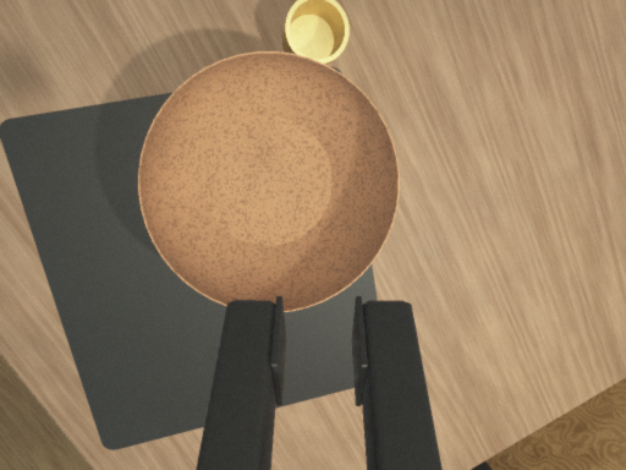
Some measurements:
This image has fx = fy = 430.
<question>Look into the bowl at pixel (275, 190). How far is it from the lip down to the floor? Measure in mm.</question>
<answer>around 66 millimeters</answer>
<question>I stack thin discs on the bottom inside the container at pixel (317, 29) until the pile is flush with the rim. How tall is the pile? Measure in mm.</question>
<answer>around 34 millimeters</answer>
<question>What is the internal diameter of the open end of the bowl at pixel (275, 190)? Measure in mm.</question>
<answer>around 180 millimeters</answer>
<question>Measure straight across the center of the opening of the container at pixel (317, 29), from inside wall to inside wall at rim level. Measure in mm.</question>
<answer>around 41 millimeters</answer>
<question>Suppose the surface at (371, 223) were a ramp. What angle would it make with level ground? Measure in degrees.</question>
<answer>around 69 degrees</answer>
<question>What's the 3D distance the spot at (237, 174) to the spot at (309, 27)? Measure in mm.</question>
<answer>around 131 millimeters</answer>
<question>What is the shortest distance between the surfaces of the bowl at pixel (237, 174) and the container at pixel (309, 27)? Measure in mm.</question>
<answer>around 9 millimeters</answer>
